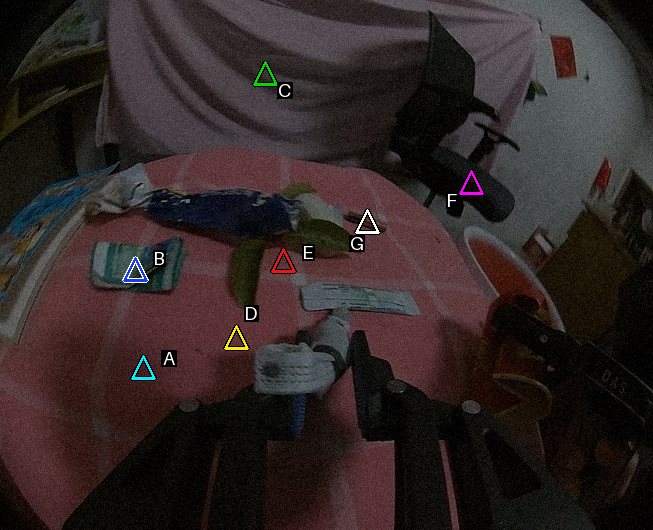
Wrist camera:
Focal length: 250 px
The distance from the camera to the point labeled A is 9.3 centimeters.
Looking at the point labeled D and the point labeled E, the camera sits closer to the point labeled D.
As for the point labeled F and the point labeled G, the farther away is the point labeled F.
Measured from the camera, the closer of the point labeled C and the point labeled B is the point labeled B.
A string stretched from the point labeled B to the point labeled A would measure 5.6 centimeters.
